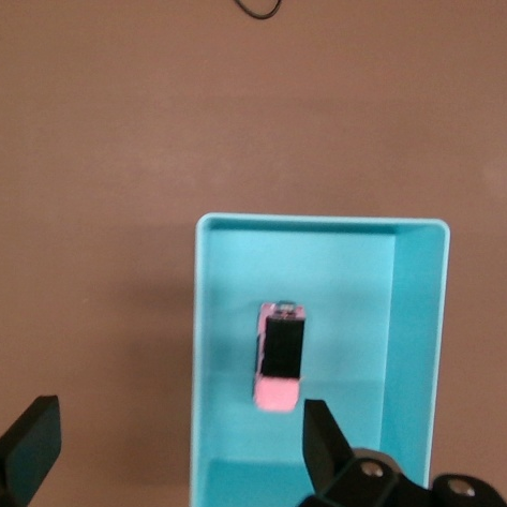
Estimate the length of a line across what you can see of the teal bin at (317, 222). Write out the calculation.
True size ≈ 24.4 cm
Edge pixels: (193, 363), (439, 369)
Apparent size = sqrt((439 - 193)^2 + (369 - 363)^2) = 246 px
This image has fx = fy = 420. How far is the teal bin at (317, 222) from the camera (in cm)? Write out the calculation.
Distance = focal length * true size / apparent size = 420 * 24.4 / 246 = 41.7 cm
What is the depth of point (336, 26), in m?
0.47
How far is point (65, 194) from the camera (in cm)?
49.6
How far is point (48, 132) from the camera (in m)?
0.49
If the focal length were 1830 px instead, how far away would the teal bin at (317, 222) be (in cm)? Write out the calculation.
Distance = focal length * true size / apparent size = 1830 * 24.4 / 246 = 181.5 cm
